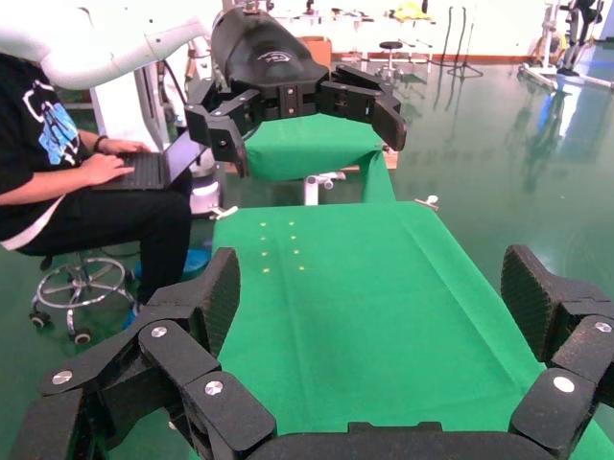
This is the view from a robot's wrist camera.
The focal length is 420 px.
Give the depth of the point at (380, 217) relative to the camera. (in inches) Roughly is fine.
Roughly 40 inches.
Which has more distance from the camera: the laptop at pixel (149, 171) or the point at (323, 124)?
It's the point at (323, 124).
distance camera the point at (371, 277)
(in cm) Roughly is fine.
It's 83 centimeters away.
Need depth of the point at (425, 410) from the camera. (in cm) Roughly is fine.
Maybe 58 centimeters.
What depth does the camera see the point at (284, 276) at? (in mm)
About 843 millimeters from the camera.
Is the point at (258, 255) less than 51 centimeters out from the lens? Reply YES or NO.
NO
